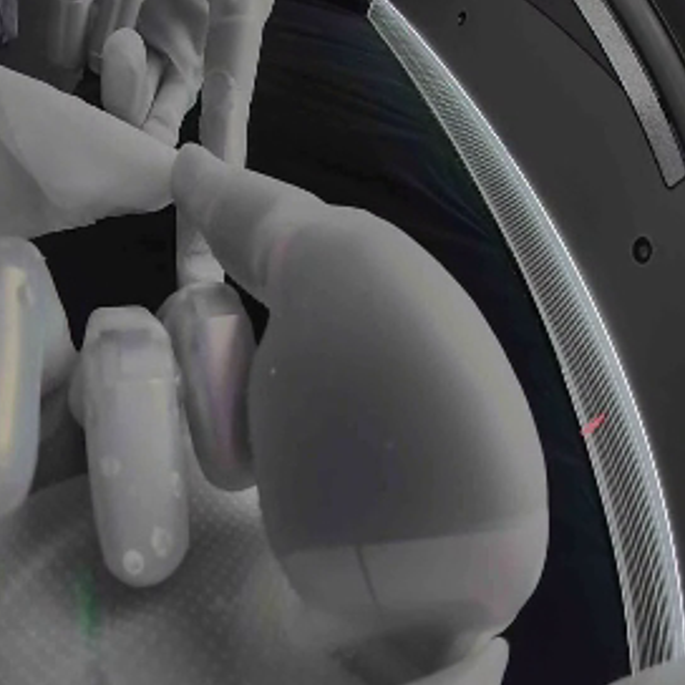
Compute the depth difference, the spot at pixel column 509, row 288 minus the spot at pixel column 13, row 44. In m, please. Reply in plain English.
Around 1.2 m, I think.

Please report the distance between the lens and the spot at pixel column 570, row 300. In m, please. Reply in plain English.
It's roughly 1.3 m from the lens.

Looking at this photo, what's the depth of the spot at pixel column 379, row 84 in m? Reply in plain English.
The depth is 1.6 m.

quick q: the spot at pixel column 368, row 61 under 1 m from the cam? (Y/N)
N.

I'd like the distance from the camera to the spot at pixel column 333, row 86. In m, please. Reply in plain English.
I'd say 1.4 m.

